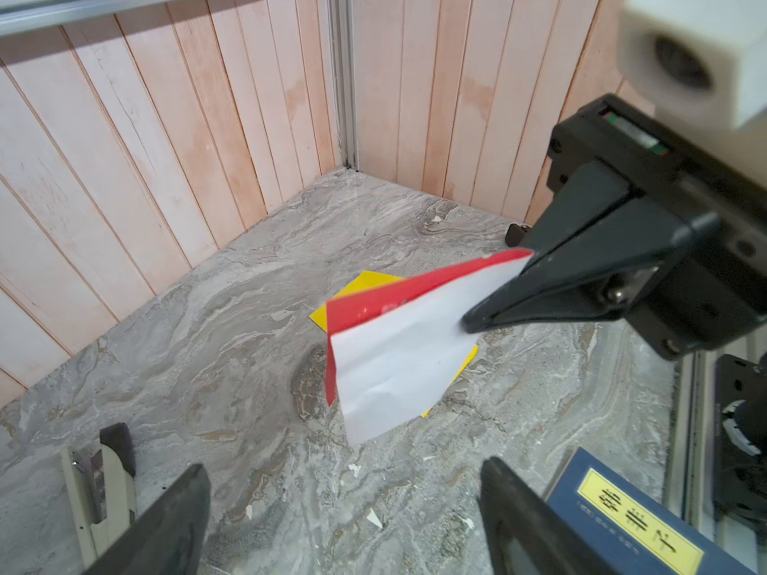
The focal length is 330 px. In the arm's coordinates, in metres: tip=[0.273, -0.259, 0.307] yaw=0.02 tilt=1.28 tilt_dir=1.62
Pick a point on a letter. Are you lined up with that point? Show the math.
Letter: at (398, 361)
Going straight down, the gripper lands: below the picture
Error right in the picture ≈ 0.023 m
Error up in the picture ≈ 0.060 m
Picture right, in the arm's axes = (cos(yaw), sin(yaw)) = (cos(0.02), sin(0.02)) = (1.000, 0.020)
Picture up, in the arm's axes = (-sin(yaw), cos(yaw)) = (-0.020, 1.000)
Move = error right * picture right + error up * picture up = 0.023 * (1.000, 0.020) + 0.060 * (-0.020, 1.000) = (0.022, 0.060) m
New position = tip + move = (0.273, -0.259) + (0.022, 0.060) = (0.295, -0.199) m
Length of the move = sqrt(0.022^2 + 0.060^2) = 0.064 m
Lined up (within 0.02 m)? 0.064 >= 0.02, so no
